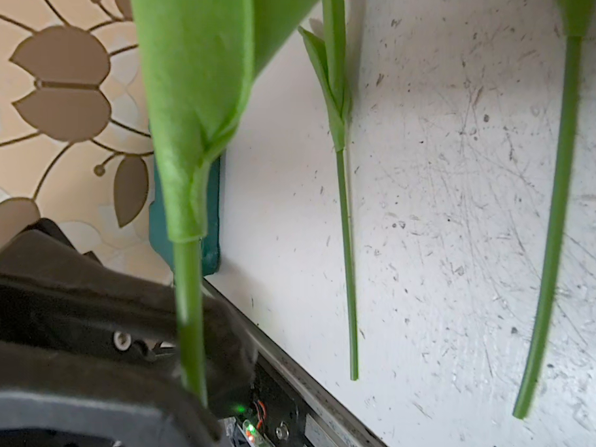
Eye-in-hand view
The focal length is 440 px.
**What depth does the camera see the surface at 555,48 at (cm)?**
22.7 centimetres

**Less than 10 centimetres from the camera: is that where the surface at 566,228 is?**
No

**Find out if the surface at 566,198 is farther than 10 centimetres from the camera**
Yes

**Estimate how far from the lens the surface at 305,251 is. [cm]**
39.6 centimetres

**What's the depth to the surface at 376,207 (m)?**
0.321 metres

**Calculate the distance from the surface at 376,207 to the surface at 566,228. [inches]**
4.5 inches

